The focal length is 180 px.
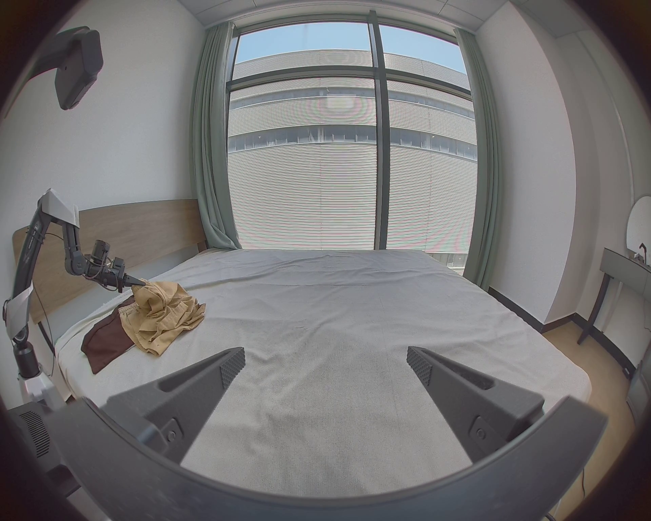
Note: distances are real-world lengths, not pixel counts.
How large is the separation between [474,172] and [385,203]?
1.008 meters

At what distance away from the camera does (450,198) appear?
134.1 centimetres

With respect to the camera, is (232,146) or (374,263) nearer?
(374,263)

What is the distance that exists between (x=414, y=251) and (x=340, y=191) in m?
0.820

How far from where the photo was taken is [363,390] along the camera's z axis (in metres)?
0.317

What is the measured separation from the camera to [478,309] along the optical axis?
0.550 meters

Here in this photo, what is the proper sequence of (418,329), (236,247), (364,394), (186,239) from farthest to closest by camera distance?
(236,247)
(186,239)
(418,329)
(364,394)

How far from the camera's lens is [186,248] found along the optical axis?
123.0 cm

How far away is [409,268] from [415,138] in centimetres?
114.6

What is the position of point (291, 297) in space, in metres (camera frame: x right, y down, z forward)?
(-0.138, 0.153, 0.706)

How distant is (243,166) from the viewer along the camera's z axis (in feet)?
4.470

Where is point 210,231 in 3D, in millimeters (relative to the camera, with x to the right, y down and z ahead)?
(-999, -253, 1348)

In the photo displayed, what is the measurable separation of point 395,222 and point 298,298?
3.710ft

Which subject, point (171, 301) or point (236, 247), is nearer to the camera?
point (171, 301)

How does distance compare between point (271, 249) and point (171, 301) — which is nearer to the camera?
point (171, 301)

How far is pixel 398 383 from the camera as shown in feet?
1.053

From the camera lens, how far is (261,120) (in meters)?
1.257

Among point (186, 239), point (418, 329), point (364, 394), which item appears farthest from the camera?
point (186, 239)

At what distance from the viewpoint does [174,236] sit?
3.581 ft

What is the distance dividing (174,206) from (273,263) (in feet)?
3.110

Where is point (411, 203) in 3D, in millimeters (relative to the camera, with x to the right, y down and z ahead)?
(743, -489, 1378)

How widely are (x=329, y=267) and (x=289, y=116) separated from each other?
53.89 inches

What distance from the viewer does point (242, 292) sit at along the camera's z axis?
0.738m
